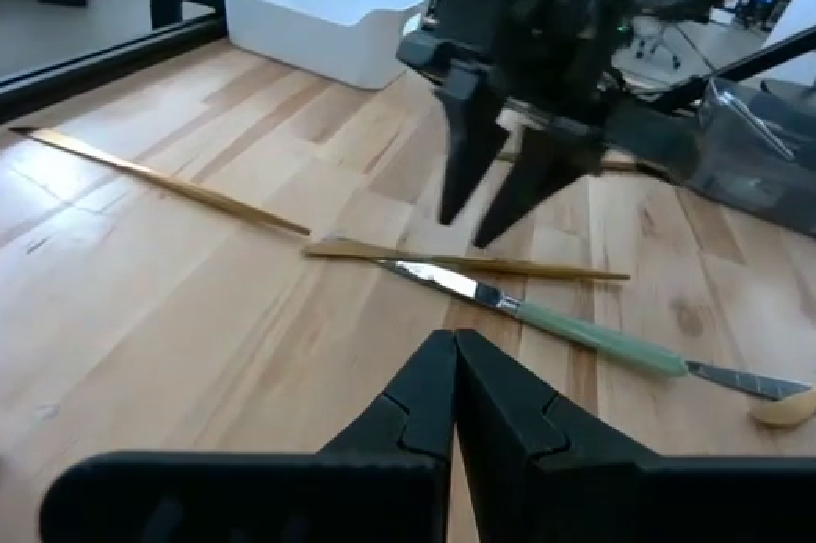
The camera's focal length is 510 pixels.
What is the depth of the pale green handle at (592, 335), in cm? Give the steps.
Physical size: about 9.9 cm
Endpoints: (519, 310), (686, 368)
Size in pixels = sqrt((686 - 519)^2 + (368 - 310)^2) = 177 px
Depth = focal length * physical size / size in pixels = 510 * 9.9 / 177 = 28.5 cm
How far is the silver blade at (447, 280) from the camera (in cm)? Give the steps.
Physical size: about 7.4 cm
Endpoints: (387, 259), (502, 300)
Size in pixels = sqrt((502 - 387)^2 + (300 - 259)^2) = 122 px
Depth = focal length * physical size / size in pixels = 510 * 7.4 / 122 = 30.9 cm
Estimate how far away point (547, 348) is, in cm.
28.4
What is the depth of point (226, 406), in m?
0.21
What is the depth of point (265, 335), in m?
0.25
